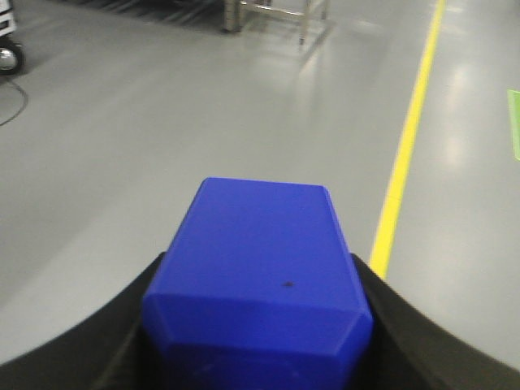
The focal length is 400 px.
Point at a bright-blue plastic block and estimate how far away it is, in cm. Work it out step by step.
Location: (255, 305)
Endpoints: (151, 283), (360, 283)
Span in pixels = 360 - 151 = 209 px
Physical span: about 4.8 cm
Depth = focal length * physical span / span in pixels = 400 * 4.8 / 209 = 9.2 cm
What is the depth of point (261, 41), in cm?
281.7
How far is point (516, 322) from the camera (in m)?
1.25
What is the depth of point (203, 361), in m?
0.08
